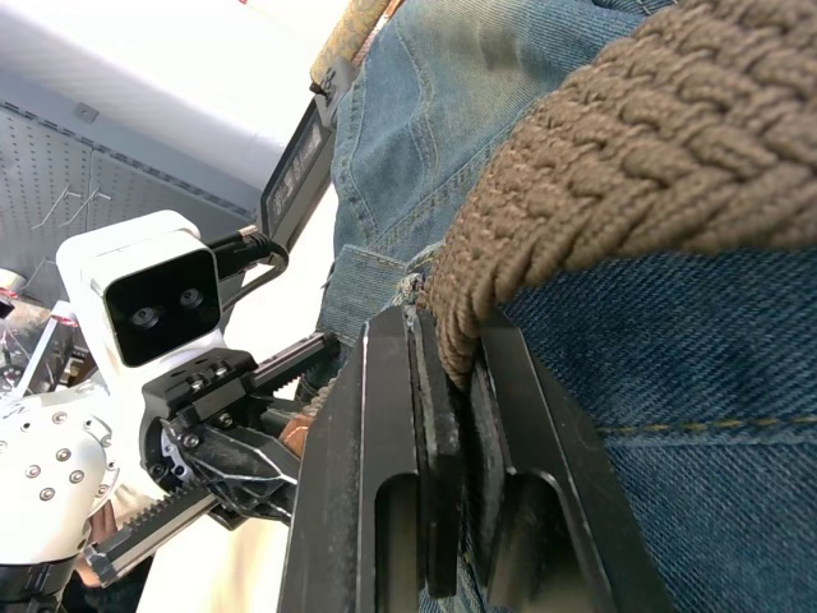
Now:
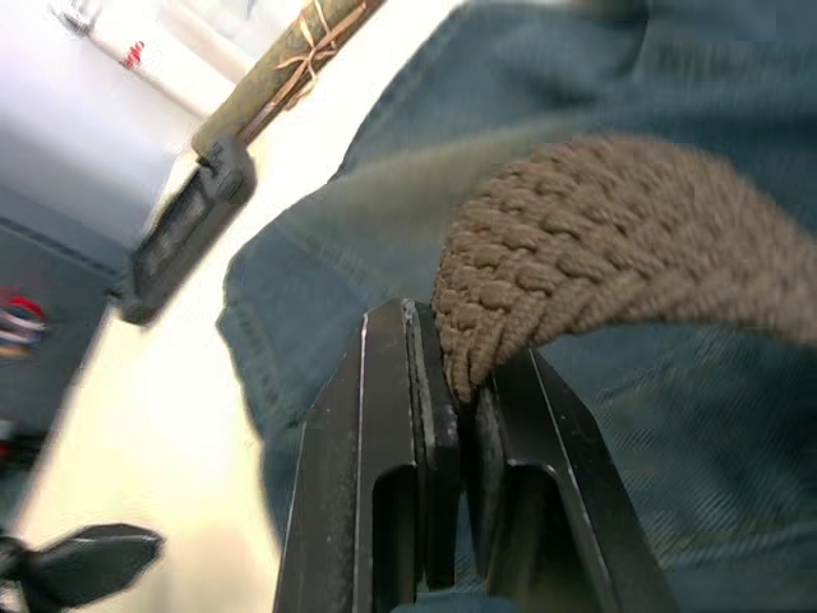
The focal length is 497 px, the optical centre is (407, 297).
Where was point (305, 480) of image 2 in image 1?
on the gripper
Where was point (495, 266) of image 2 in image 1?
moved
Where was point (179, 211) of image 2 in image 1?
[298, 145]
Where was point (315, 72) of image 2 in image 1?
out of view
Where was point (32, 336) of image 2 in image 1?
hidden
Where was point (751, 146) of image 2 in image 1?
out of view
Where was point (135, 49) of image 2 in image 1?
out of view
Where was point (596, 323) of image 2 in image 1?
on the gripper
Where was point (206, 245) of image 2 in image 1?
[325, 179]
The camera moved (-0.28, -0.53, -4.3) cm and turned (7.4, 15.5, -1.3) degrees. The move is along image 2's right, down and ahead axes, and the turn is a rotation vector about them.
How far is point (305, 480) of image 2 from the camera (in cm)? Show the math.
Match in image 1: it moves with the camera, so can't triangulate
Depth ~ 6.0 cm
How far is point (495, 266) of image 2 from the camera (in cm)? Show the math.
Match in image 1: it moved, so can't triangulate
Depth ~ 6.4 cm
